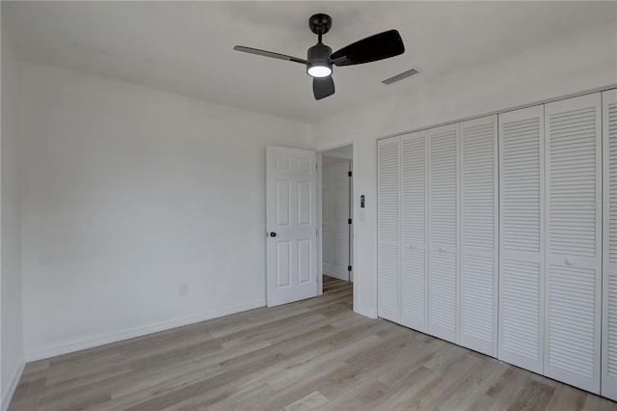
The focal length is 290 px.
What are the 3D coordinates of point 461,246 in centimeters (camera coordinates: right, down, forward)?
(143, 38, 273)

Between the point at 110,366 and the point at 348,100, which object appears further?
the point at 348,100

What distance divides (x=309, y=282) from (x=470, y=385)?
2.36 m

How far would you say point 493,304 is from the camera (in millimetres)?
2533

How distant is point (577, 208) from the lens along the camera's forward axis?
2.10 m

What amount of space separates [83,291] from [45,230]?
2.11ft

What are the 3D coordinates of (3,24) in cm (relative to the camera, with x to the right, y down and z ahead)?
(-203, -120, 194)

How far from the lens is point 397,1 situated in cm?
177

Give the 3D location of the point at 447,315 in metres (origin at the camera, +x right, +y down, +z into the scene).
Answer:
(1.36, 1.08, 2.85)

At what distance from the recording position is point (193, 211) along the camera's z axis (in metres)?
3.34

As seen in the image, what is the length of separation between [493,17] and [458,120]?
93 centimetres

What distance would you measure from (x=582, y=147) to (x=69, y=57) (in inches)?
159

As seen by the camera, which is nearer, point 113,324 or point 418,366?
point 418,366

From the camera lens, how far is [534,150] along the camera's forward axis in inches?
90.2

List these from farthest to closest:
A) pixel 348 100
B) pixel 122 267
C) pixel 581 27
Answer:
pixel 348 100 > pixel 122 267 > pixel 581 27

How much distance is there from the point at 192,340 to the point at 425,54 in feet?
11.1

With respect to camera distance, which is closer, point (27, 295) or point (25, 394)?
point (25, 394)

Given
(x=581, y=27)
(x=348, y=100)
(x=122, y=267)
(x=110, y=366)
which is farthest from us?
(x=348, y=100)

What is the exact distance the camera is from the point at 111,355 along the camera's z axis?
2.61 m

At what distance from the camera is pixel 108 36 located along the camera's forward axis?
2117mm

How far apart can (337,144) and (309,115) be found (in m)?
0.55

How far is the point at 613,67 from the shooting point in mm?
1938

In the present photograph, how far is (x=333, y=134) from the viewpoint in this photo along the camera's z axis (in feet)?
13.1
